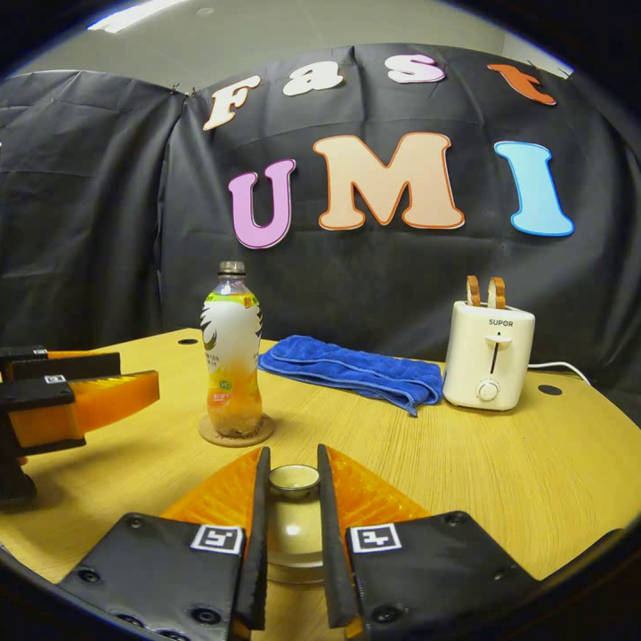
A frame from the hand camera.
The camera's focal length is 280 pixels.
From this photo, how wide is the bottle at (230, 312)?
5.3cm
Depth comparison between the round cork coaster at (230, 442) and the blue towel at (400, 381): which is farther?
the blue towel
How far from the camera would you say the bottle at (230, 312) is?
25.6cm
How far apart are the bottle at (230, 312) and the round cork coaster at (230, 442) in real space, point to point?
16.2cm
